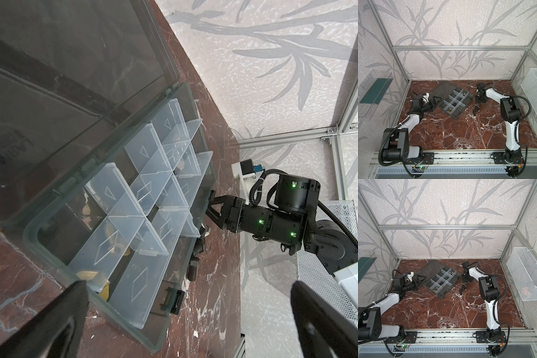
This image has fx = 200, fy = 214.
From the camera, how far is the containers at (141, 210) in centimetres? Round it.
=> 20 centimeters
From the camera's viewpoint, is the surface at (239, 91) closer in than the surface at (127, 193)?
=> No
What's the distance to the surface at (29, 127) from the camera position in centimetres? Round it.
=> 17 centimeters
How far is the surface at (241, 333) from where the picture was taken in centimetres? Round it.
=> 74 centimeters
Range to the surface at (229, 101) in centimetres? Round it.
=> 66 centimeters
is the surface at (320, 300) behind the surface at (353, 18) depth-wise
=> No
